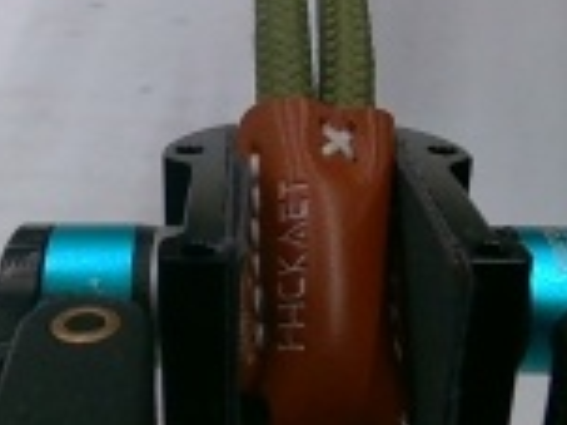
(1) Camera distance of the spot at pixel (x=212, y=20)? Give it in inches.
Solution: 11.4 in
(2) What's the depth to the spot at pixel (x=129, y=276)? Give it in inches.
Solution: 3.3 in
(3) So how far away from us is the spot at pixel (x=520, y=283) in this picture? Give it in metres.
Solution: 0.074 m
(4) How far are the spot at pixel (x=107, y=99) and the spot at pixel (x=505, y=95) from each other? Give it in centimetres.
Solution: 13.3 cm
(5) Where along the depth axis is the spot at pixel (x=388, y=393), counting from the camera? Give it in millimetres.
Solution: 90 mm
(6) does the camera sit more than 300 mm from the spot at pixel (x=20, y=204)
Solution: no
